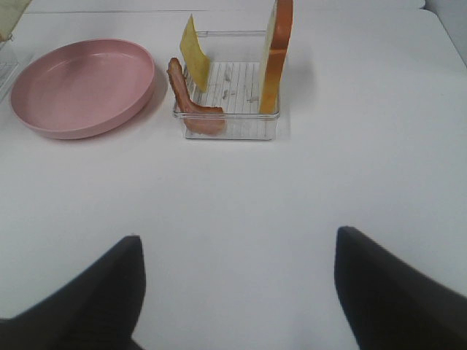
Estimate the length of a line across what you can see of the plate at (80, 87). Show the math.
True size ≈ 19.8 cm
Edges: (13, 110), (155, 68)
Size in the image = √((155 − 13)² + (110 − 68)²) = 148 px
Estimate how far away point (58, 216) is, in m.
0.415
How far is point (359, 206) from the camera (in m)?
0.402
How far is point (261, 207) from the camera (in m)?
0.407
